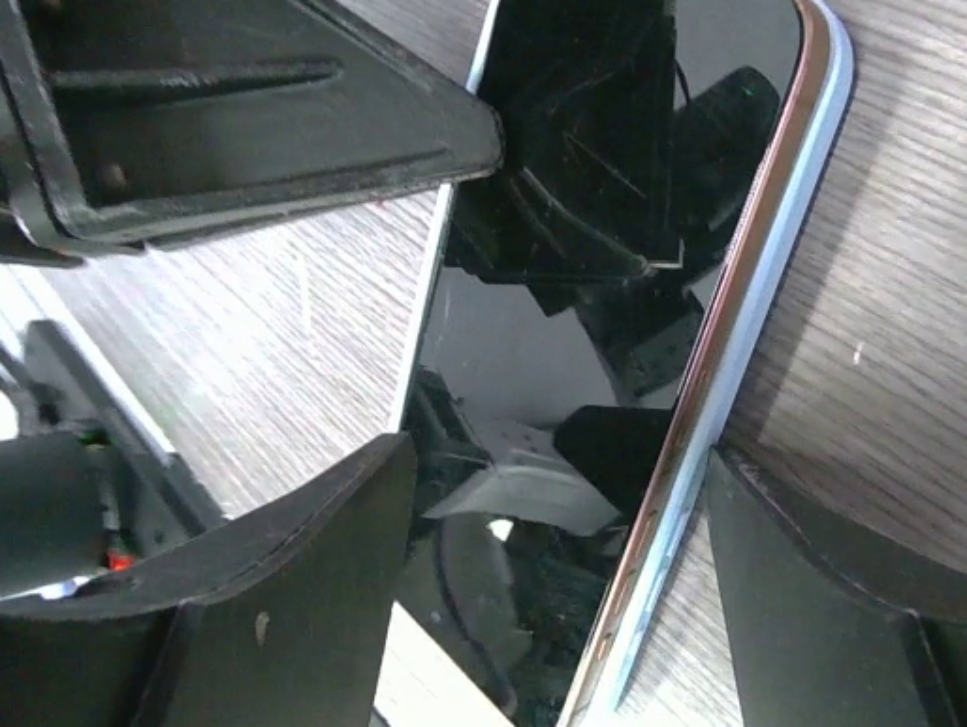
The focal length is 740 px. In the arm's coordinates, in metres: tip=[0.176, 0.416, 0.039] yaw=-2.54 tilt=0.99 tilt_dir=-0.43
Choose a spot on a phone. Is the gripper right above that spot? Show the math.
Phone: at (668, 93)
Where the gripper would land: (581, 456)
Gap right in the image ≈ 0.020 m
Gap up in the image ≈ 0.072 m
Image right, in the arm's axes = (cos(yaw), sin(yaw)) = (cos(-2.54), sin(-2.54)) = (-0.824, -0.566)
Image up, in the arm's axes = (-sin(yaw), cos(yaw)) = (0.566, -0.824)
Move = gap right · image right + gap up · image up = 0.020 · (-0.824, -0.566) + 0.072 · (0.566, -0.824) = (0.024, -0.071) m
Target = tip + move = (0.176, 0.416) + (0.024, -0.071) = (0.200, 0.345) m
Distance to move = √(0.024² + (-0.071)²) = 0.075 m
Lined up (within 0.02 m)? 0.075 ≥ 0.02, so no
